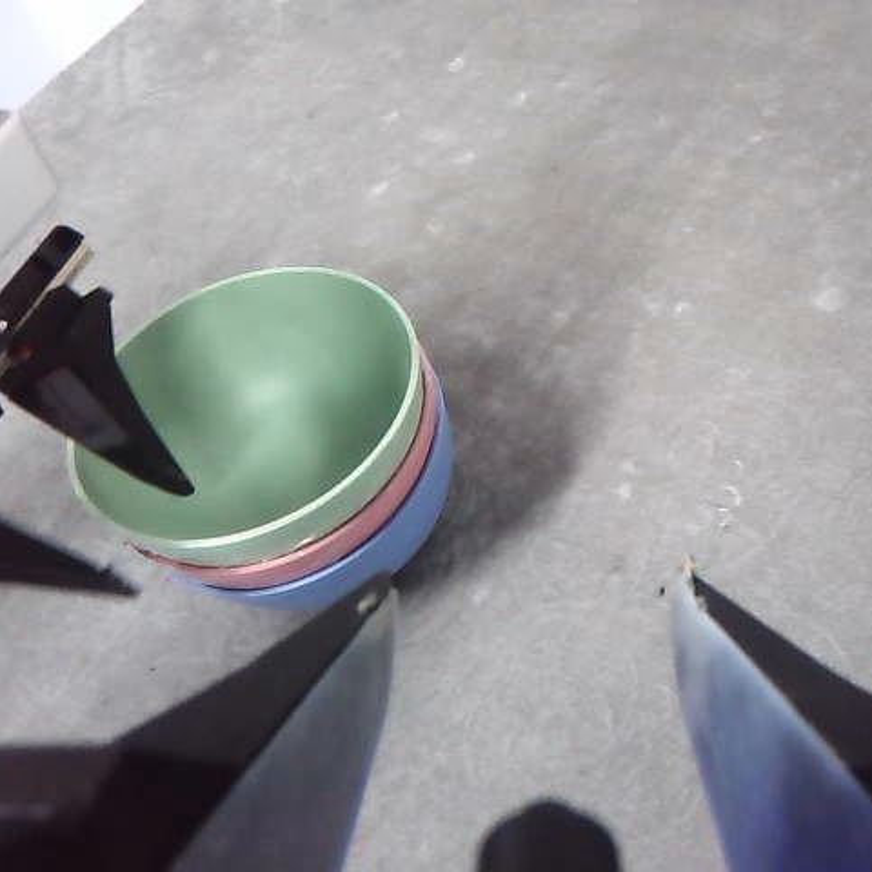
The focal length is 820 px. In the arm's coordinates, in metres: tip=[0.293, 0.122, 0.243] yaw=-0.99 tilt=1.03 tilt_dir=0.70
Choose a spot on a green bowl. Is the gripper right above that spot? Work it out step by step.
Green bowl: pixel (287, 389)
Spot straight below the gripper: (645, 862)
Error right in the image ≈ -0.163 m
Error up in the image ≈ 0.212 m
Image right, in the arm's axes = (cos(yaw), sin(yaw)) = (cos(-0.99), sin(-0.99)) = (0.549, -0.836)
Image up, in the arm's axes = (-sin(yaw), cos(yaw)) = (0.836, 0.549)
Move = error right * image right + error up * image up = -0.163 * (0.549, -0.836) + 0.212 * (0.836, 0.549) = (0.088, 0.253) m
New position = tip + move = (0.293, 0.122) + (0.088, 0.253) = (0.381, 0.375) m
Distance to move = sqrt(0.088^2 + 0.253^2) = 0.268 m
Lined up (within 0.02 m)? 0.268 >= 0.02, so no
